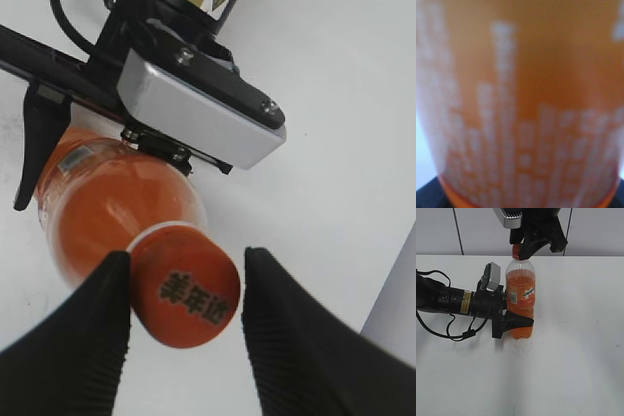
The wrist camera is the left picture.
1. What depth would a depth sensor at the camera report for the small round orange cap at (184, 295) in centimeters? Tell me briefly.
I'd estimate 10.5 centimeters.
